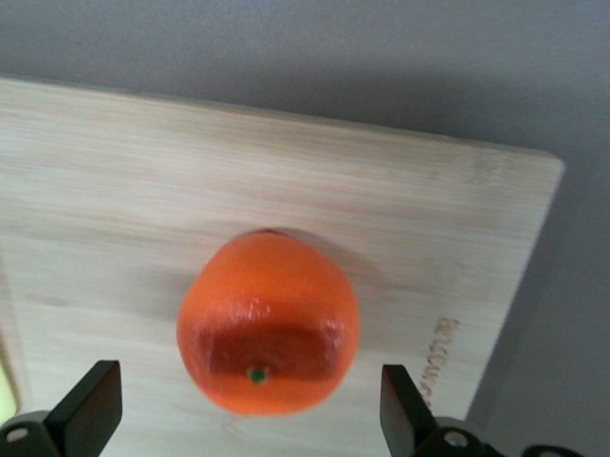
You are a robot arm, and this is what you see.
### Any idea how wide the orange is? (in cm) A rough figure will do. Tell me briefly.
Looks like 7 cm.

